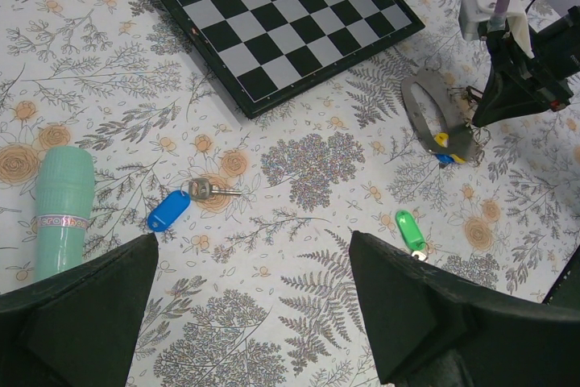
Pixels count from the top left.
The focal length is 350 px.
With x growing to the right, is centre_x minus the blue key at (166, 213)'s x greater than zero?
Yes

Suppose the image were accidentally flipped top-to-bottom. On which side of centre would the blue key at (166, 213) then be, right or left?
Left

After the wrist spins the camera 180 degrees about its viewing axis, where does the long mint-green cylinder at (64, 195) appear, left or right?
Right

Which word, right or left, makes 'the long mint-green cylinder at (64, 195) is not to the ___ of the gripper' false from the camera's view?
Left

